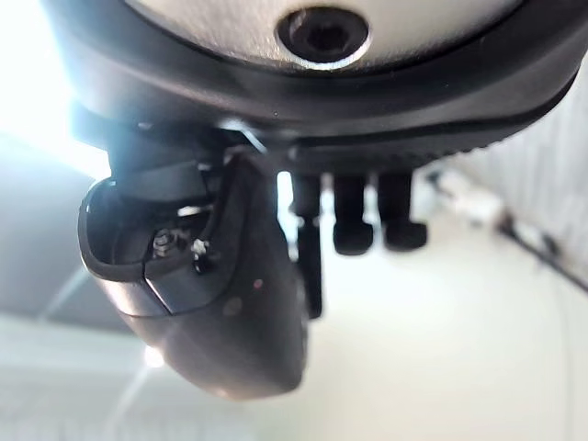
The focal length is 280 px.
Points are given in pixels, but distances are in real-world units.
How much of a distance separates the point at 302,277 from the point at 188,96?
7.4cm

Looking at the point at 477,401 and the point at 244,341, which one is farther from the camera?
the point at 477,401

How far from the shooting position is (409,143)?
0.064 m

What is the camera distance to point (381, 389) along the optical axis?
1.192 m

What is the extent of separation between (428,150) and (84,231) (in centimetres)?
8.2

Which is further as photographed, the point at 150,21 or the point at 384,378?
the point at 384,378

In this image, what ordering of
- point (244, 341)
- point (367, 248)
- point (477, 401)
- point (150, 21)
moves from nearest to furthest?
point (150, 21)
point (244, 341)
point (367, 248)
point (477, 401)

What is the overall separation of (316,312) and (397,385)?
1.306 m

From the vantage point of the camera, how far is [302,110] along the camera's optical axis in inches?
2.14

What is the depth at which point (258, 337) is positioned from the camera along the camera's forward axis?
0.070 m

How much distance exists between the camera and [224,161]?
63 millimetres

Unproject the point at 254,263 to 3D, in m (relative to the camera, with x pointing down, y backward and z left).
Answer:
(0.009, -0.065, 0.011)

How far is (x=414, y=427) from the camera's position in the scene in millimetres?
1111

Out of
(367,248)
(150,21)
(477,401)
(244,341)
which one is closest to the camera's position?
(150,21)

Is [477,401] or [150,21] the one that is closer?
[150,21]

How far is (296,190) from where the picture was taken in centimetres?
11.2

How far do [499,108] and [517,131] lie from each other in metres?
0.011

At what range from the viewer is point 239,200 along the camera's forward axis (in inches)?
2.50

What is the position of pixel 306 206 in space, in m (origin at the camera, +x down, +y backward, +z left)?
(-0.008, -0.115, -0.003)

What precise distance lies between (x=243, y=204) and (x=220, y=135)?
1.6 centimetres

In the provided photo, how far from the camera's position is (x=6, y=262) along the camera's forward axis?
1.272m

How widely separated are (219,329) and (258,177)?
3.7cm

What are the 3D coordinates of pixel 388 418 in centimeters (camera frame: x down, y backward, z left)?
(81.0, -115.7, -36.8)
